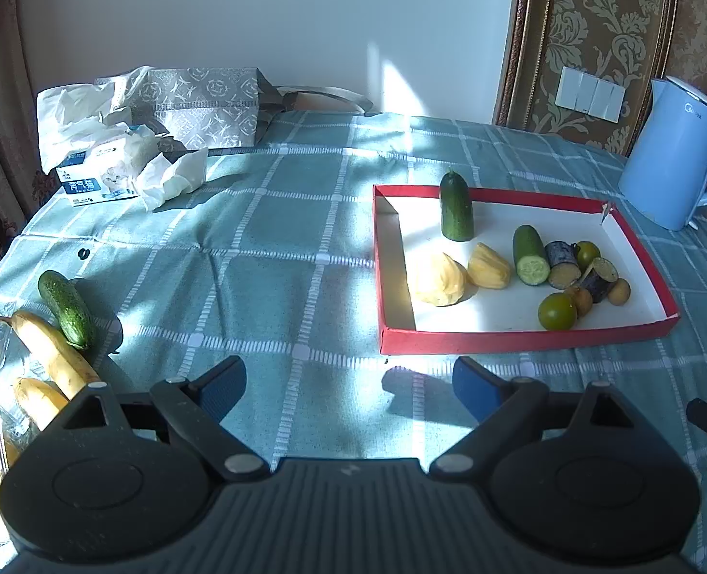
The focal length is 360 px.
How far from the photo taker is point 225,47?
2.034 ft

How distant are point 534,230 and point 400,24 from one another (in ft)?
1.755

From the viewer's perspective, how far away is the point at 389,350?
0.261 metres

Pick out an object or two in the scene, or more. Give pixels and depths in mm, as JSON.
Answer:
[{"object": "red tray", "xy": [520, 341], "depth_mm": 252}, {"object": "checked tablecloth", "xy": [274, 237], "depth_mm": 352}]

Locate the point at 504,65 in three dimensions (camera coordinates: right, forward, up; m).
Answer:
(0.288, 0.545, 0.417)

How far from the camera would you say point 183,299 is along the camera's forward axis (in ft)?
0.970

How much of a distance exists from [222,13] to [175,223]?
21.49 inches

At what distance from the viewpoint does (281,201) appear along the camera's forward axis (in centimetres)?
39.5

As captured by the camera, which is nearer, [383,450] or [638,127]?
[383,450]

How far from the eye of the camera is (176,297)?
11.67 inches

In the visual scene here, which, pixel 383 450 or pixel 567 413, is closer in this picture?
pixel 567 413

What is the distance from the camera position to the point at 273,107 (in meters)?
0.553

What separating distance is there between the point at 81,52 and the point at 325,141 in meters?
0.773

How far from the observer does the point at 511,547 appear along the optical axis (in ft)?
0.119

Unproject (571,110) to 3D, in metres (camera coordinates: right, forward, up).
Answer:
(0.463, 0.589, 0.367)

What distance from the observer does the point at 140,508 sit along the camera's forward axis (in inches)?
1.61

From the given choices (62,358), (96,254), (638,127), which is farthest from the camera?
(638,127)

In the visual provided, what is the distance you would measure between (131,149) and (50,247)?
0.545 ft
